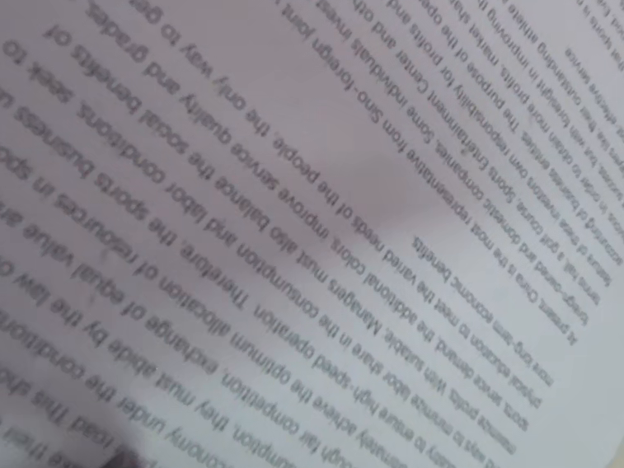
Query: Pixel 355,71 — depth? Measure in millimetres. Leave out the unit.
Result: 120
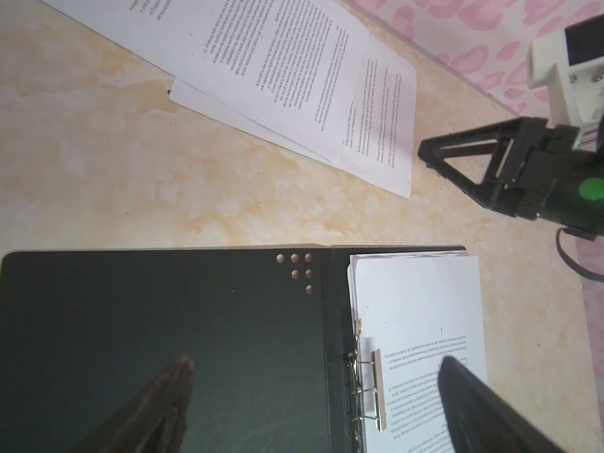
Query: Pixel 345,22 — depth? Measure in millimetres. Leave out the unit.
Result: 343
